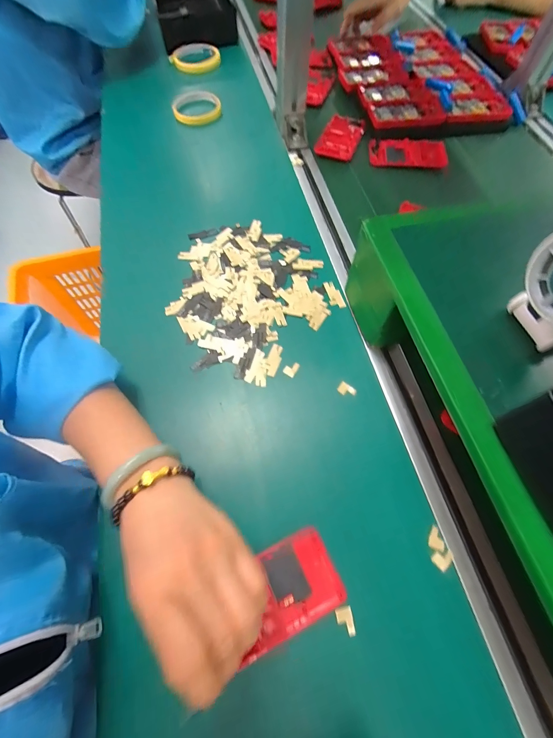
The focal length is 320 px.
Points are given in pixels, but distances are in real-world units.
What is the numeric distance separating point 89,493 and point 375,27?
974 millimetres

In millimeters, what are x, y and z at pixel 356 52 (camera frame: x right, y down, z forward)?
(153, -607, 616)

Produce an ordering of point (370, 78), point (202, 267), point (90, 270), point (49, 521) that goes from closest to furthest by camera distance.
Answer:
point (49, 521) → point (202, 267) → point (370, 78) → point (90, 270)

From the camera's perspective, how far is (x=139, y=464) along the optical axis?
0.770 feet

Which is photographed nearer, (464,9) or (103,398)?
(103,398)

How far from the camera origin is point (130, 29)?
1.955ft

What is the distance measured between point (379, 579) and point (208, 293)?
40.8 centimetres

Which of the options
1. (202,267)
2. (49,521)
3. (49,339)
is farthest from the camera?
(202,267)

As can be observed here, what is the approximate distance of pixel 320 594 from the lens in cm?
26.5

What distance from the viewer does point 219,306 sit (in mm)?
398

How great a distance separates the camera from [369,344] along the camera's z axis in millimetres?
370

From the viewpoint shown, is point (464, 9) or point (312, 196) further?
point (464, 9)

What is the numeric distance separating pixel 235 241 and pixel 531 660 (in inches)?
20.82

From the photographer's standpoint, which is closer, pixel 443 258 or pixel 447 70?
pixel 443 258

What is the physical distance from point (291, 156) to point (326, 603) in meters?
0.593

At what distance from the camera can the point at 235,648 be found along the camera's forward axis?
6.82 inches

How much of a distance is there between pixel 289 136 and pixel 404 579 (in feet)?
2.178

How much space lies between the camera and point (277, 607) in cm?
26.0

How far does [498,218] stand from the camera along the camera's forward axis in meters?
0.315

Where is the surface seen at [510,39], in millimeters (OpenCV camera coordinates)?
(463, -653, 635)

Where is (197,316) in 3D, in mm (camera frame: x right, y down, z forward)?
(-96, -64, 394)

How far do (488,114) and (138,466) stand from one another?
758 mm

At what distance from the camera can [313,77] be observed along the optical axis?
1.945 ft
